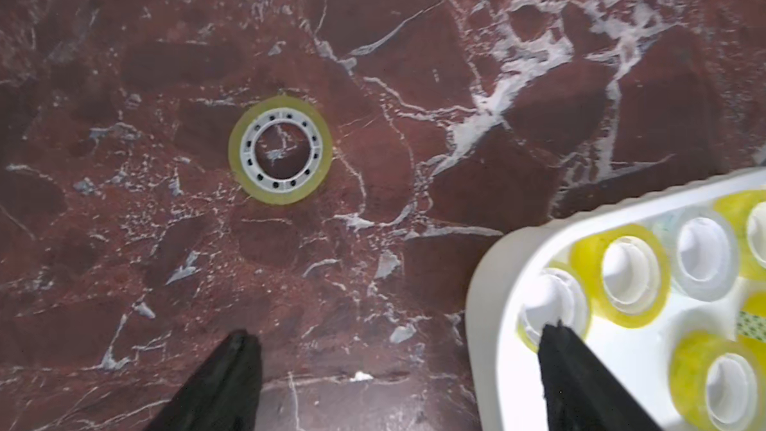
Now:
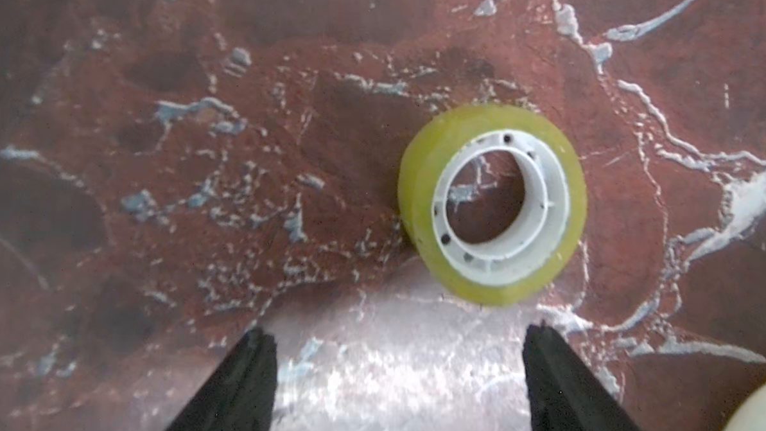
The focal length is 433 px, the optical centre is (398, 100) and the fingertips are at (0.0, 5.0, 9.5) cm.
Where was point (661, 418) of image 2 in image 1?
[433, 279]
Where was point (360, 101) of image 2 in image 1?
[206, 112]
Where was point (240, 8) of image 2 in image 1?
[132, 73]
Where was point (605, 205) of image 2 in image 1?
[368, 150]
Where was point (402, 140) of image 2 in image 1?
[234, 129]
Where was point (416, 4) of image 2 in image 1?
[232, 55]
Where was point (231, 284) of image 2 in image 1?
[140, 224]
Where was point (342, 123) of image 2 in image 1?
[197, 125]
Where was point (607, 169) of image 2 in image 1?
[366, 128]
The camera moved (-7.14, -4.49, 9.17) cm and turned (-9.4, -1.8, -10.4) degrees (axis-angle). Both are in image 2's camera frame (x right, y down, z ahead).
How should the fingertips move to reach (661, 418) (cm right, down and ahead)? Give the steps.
Same point in image 1: (433, 279)
Lens distortion: small
With the camera's turn undone = (433, 279) rotated by (9.4, 1.8, 10.4) degrees = (419, 205)
Shift in x = 419 − 661 = -242 px
Pixels from centre = 419 − 398 = 21 px
Depth = (focal length × move right − pixels from centre × move ahead) / shift = (433 × (-7.14) − 21 × 9.17) / (-242) = (-3091.62 − 192.57) / (-242) = -3284.19 / (-242) = 13.6 cm
Right of the camera ≈ 8.3 cm
Down from the camera ≈ 9.4 cm
Offset = (right, down, depth) − fingertips = (8.3, 9.4, 13.6) − (0.0, 5.0, 9.5) = (8.3, 4.4, 4.1) cm
Between the fingers? no
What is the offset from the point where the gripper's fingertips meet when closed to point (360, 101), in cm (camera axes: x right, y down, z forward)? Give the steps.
Same point in image 1: (206, 112)
Lens distortion: small
With the camera's turn undone = (206, 112) rotated by (9.4, 1.8, 10.4) degrees = (227, 7)
Shift in x = 227 − 360 = -133 px
Pixels from centre = 227 − 398 = -171 px
Depth = (focal length × move right − pixels from centre × move ahead) / shift = (433 × (-7.14) − (-171) × 9.17) / (-133) = (-3091.62 − (-1568.07)) / (-133) = -1523.55 / (-133) = 11.5 cm
Right of the camera = (x − centre x) × depth / focal length = (360 − 398) × 11.5 / 433 = -1.0 cm
Down from the camera = (y − centre y) × depth / focal length = (101 − 100) × 11.5 / 433 = 0.0 cm
Offset = (right, down, depth) − fingertips = (-1.0, 0.0, 11.5) − (0.0, 5.0, 9.5) = (-1.0, -5.0, 2.0) cm
Between the fingers? no
